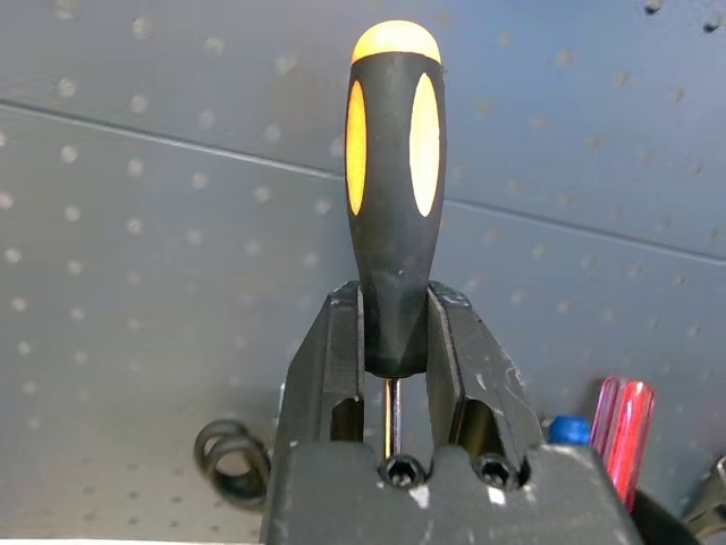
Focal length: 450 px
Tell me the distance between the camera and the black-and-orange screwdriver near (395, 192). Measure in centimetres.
10.8 cm.
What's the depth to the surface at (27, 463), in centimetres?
23.9 cm.
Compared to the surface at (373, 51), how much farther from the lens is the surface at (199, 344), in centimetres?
10.5 cm.
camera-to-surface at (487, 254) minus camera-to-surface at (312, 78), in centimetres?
3.6 cm.
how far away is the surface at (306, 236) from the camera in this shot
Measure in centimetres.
18.8 cm.
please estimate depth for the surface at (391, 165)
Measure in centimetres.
10.7 cm.
